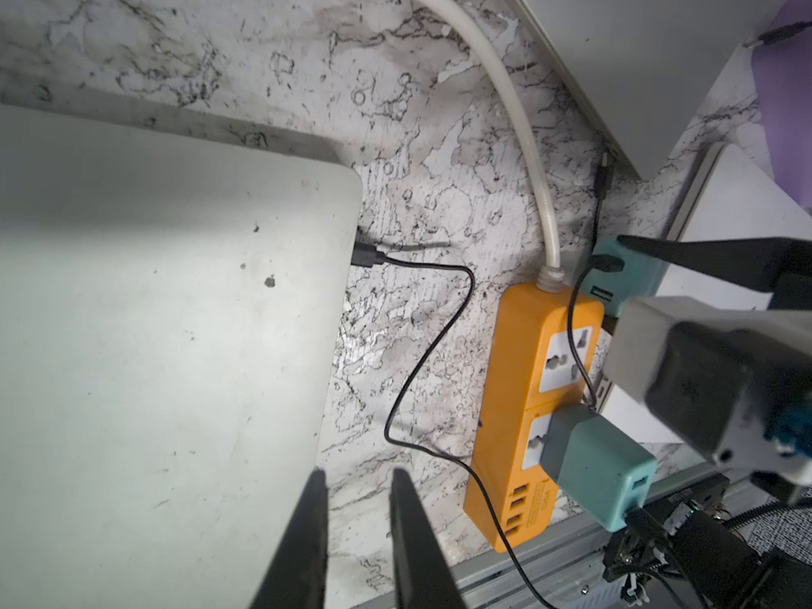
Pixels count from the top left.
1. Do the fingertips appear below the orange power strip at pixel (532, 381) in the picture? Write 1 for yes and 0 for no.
1
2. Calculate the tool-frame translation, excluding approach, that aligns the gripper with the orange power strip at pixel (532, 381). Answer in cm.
10 right, 6 down
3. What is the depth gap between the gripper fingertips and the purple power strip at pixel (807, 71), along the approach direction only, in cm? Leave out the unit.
21
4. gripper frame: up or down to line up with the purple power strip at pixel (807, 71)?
up
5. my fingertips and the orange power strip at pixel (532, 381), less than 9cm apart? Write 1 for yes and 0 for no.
0
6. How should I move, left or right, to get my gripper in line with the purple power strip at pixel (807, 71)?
right
